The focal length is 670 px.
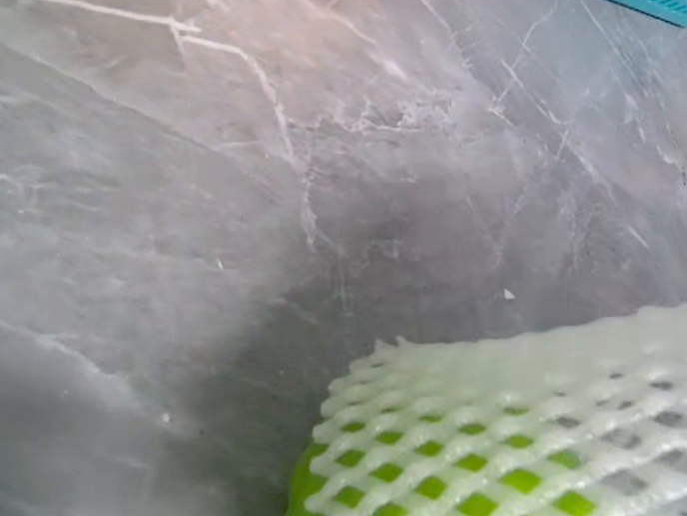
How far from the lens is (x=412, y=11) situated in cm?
27.2

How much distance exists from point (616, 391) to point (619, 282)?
215 mm

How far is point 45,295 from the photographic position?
15.5 centimetres

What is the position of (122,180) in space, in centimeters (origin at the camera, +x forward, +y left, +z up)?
(17.5, 5.5, 1.7)

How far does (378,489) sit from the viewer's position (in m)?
0.130

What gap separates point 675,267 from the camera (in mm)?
366

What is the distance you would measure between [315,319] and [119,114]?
0.241 ft

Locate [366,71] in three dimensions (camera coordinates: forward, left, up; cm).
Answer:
(24.5, -0.9, 6.1)

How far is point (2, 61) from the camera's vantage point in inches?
6.51

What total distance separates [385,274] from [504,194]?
0.082 meters

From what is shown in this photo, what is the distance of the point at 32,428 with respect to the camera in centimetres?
14.5

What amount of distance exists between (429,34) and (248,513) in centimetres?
18.9

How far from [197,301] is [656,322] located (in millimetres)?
112

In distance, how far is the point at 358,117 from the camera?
9.28 inches

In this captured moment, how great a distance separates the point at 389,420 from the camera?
0.455ft

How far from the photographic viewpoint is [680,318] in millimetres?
135

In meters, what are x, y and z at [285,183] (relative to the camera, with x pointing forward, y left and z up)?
(0.208, 0.017, 0.020)
